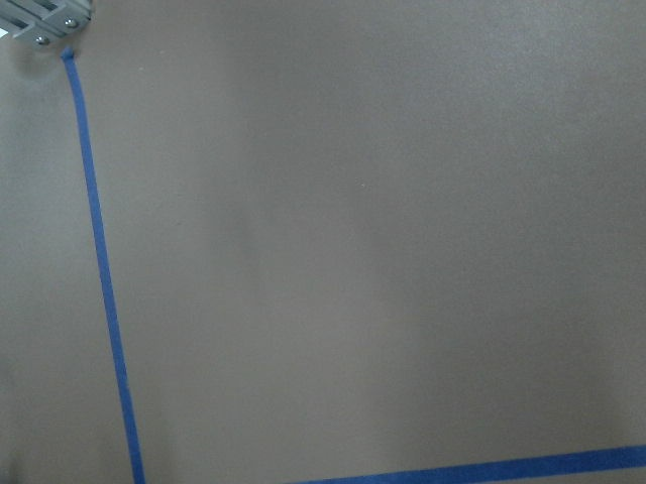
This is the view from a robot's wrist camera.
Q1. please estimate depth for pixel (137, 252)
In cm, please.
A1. About 34.8 centimeters

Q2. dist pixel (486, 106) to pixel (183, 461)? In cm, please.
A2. About 30.1 centimeters

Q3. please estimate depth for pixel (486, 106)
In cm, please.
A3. About 26.4 centimeters

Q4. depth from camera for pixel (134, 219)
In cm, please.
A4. About 35.1 centimeters

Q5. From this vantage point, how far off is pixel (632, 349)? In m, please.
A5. About 0.230 meters

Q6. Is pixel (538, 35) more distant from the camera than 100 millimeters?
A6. Yes

